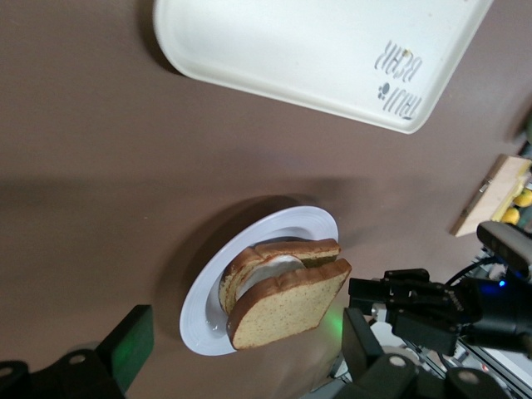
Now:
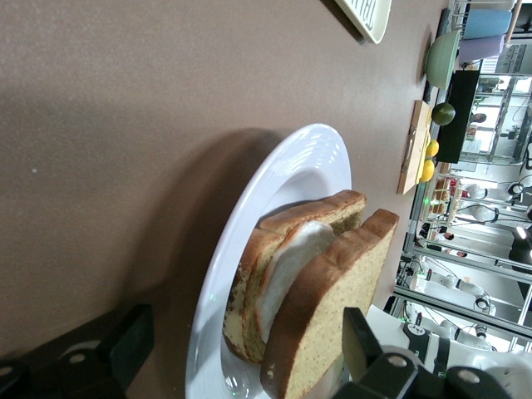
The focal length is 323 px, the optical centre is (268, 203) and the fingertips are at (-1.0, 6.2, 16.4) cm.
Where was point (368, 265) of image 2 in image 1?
[310, 292]
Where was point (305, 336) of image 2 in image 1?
[247, 315]
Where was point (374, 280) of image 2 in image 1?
[325, 301]
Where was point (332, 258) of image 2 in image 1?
[279, 282]
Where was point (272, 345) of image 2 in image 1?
[232, 312]
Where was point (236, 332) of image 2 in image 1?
[223, 298]
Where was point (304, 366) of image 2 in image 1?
[249, 331]
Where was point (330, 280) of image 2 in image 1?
[267, 293]
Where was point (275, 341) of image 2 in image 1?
[234, 311]
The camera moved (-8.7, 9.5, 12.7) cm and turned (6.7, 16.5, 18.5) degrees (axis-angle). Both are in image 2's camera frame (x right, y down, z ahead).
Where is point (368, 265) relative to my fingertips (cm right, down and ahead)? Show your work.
In image 1: (310, 292)
Lens distortion: small
Corrected for the turn = (310, 292) rotated by (-6.7, -16.5, -18.5) degrees = (251, 329)
Disparity in x = 251 - 368 = -117 px
Pixels from centre = 251 - 268 = -17 px
Depth = (focal length * move right - pixels from centre * move ahead) / disparity = (323 * (-8.7) - (-17) * 12.7) / (-117) = (-2810.1 - (-215.9)) / (-117) = -2594.2 / (-117) = 22.2 cm
Right of the camera = (x - centre x) * depth / focal length = (368 - 268) * 22.2 / 323 = 6.9 cm
Down from the camera = (y - centre y) * depth / focal length = (265 - 203) * 22.2 / 323 = 4.3 cm
From the fingertips = (right, down, depth) - fingertips = (6.9, 4.3, 22.2) - (-1.0, 6.2, 16.4) = (7.9, -1.9, 5.8) cm
Between the fingers? no
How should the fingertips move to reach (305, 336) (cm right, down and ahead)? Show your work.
In image 1: (247, 315)
Lens distortion: small
Corrected for the turn = (247, 315) rotated by (-6.7, -16.5, -18.5) degrees = (195, 382)
Disparity in x = 195 - 305 = -110 px
Pixels from centre = 195 - 268 = -73 px
Depth = (focal length * move right - pixels from centre * move ahead) / disparity = (323 * (-8.7) - (-73) * 12.7) / (-110) = (-2810.1 - (-927.1)) / (-110) = -1883 / (-110) = 17.1 cm
Right of the camera = (x - centre x) * depth / focal length = (305 - 268) * 17.1 / 323 = 2.0 cm
Down from the camera = (y - centre y) * depth / focal length = (336 - 203) * 17.1 / 323 = 7.0 cm
From the fingertips = (right, down, depth) - fingertips = (2.0, 7.0, 17.1) - (-1.0, 6.2, 16.4) = (3.0, 0.8, 0.7) cm
Between the fingers? maybe
